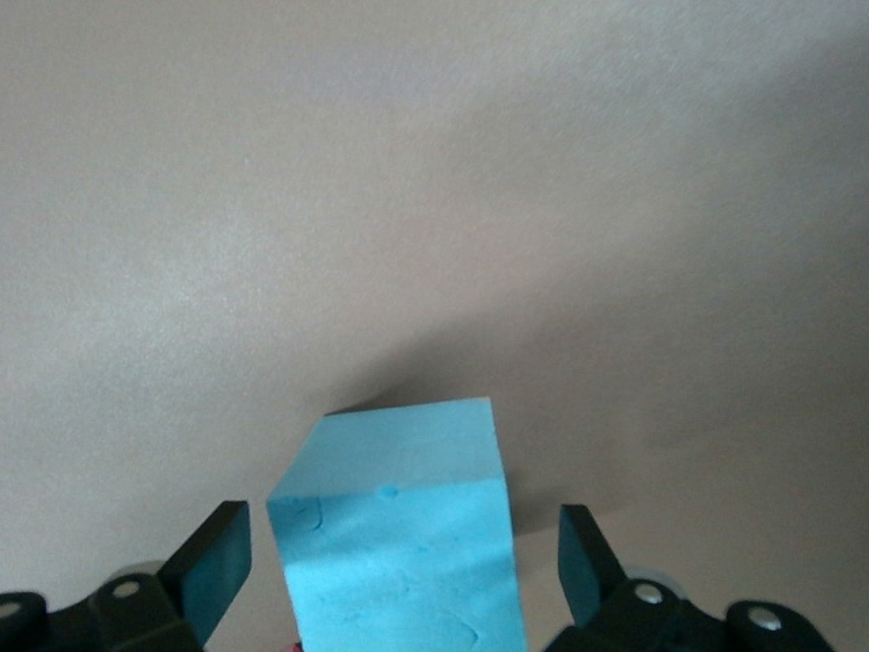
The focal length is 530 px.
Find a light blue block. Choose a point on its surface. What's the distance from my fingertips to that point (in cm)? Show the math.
Where the fingertips would meet: at (405, 530), depth ≈ 16.4 cm
Light blue block: at (390, 512), depth ≈ 12.6 cm
Ahead = object depth - fingertip depth = 12.6 - 16.4 = -3.8 cm
Right of the fingertips ≈ -0.1 cm
Down from the fingertips ≈ -1.9 cm
Total distance = √(ahead² + right² + down²) = √((-3.8)² + (-0.1)² + (-1.9)²) = 4.2 cm
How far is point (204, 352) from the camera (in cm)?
18.5
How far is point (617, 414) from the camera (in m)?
0.184
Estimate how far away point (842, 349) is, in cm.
17.5
